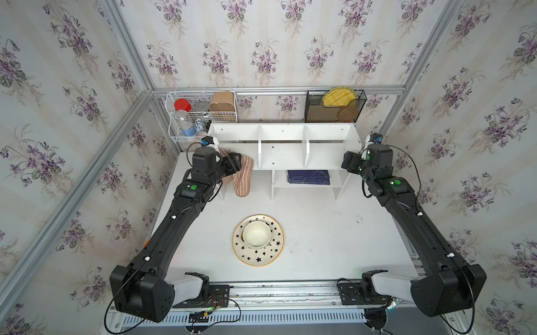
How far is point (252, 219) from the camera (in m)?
0.923
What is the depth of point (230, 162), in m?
0.667
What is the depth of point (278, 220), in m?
0.936
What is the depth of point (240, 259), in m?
0.813
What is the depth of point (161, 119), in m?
1.049
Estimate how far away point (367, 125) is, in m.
1.156
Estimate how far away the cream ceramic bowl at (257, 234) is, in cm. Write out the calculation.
Physical size ~ 11.9 cm
Edges: (243, 234), (271, 234)
Apparent size = 271 - 243 = 28 px
Focal length ~ 200 px
Distance from the camera = focal length * physical size / apparent size = 200 * 11.9 / 28 = 85.0 cm
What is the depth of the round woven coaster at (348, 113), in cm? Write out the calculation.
Physical size ~ 10.0 cm
Edges: (338, 113), (359, 113)
Apparent size = 359 - 338 = 21 px
Distance from the camera = focal length * physical size / apparent size = 200 * 10.0 / 21 = 95.2 cm
